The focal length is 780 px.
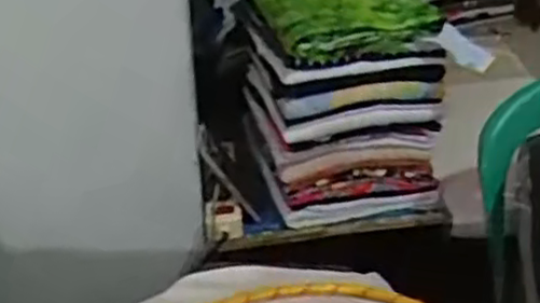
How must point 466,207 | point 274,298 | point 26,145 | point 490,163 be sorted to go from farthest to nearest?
point 26,145 → point 466,207 → point 490,163 → point 274,298

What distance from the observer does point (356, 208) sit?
1.23 m

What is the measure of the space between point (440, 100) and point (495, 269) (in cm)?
30.7

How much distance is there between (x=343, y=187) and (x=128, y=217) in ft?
1.96

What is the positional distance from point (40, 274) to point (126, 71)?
391 mm

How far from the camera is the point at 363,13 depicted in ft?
3.64

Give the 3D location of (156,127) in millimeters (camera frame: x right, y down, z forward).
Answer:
(-203, -43, 1430)

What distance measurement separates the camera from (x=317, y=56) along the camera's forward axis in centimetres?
107.9

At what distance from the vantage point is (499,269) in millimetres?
1264

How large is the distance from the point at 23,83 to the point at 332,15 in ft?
2.38

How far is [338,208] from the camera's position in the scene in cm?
122.0

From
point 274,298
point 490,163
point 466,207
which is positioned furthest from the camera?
point 466,207

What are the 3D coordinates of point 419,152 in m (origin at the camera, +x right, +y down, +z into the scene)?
(0.236, 0.002, 1.215)

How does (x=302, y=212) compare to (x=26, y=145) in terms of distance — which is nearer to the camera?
(x=302, y=212)

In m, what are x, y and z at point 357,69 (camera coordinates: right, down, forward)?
(0.125, -0.117, 1.106)

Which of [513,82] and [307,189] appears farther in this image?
[513,82]

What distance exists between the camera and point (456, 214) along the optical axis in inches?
50.18

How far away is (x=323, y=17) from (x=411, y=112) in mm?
208

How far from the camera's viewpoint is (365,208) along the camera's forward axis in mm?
1230

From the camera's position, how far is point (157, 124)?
1425mm

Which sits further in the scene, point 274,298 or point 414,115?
point 414,115

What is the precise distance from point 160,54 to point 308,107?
34.4cm

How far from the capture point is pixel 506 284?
127.3 centimetres
